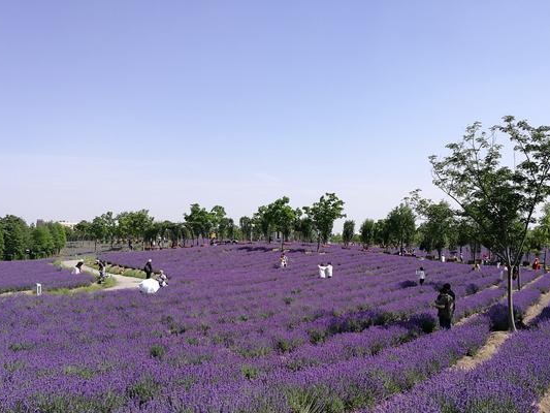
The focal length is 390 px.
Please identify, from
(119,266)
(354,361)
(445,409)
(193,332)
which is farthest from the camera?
(119,266)

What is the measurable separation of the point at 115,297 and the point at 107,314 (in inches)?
136

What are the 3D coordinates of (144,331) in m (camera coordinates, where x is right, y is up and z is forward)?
(-3.22, -3.12, 9.78)

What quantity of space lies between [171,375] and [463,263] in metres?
37.4

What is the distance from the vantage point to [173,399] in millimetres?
4111

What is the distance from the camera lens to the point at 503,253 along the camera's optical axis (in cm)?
1313

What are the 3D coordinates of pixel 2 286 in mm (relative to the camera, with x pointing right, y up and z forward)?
(-15778, -4645, 22977)

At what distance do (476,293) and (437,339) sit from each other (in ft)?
39.6

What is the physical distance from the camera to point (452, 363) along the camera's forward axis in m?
7.63

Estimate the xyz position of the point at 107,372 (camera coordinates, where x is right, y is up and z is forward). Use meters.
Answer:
(-2.51, -2.49, 5.93)

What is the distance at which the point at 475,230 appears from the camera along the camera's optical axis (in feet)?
44.6

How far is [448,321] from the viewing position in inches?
418

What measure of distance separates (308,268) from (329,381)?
2264 cm

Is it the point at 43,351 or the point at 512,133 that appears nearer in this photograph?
the point at 43,351

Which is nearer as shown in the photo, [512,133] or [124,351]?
[124,351]

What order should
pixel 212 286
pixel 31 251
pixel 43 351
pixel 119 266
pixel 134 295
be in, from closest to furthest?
1. pixel 43 351
2. pixel 134 295
3. pixel 212 286
4. pixel 119 266
5. pixel 31 251

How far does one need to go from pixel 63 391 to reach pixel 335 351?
182 inches

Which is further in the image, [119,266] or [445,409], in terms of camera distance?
[119,266]

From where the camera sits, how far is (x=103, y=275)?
25.9m

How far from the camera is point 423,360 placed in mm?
6596

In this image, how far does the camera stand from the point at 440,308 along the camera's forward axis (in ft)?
35.1

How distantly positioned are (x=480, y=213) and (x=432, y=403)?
32.6 feet

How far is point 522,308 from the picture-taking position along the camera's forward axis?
46.2 ft
